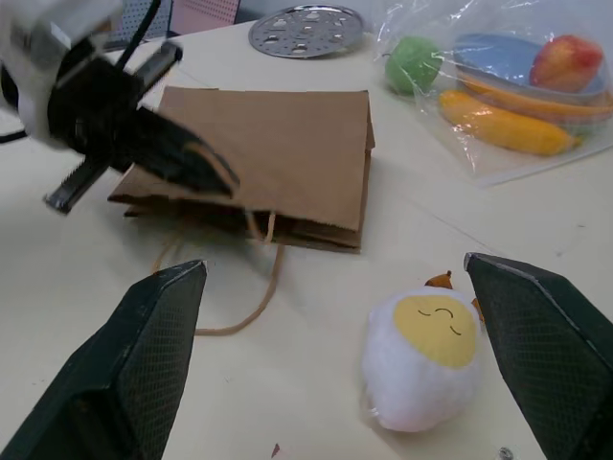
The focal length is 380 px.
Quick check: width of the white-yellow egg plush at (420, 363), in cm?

5.8 centimetres

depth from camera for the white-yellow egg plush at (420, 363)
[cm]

18.3 centimetres

